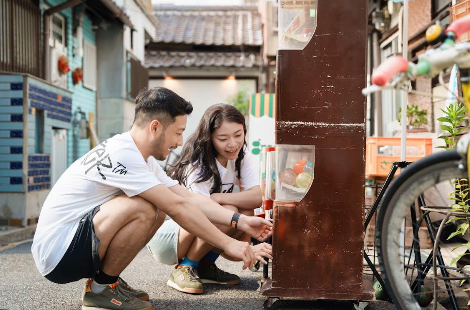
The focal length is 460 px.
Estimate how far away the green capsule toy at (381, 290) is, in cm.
308.2
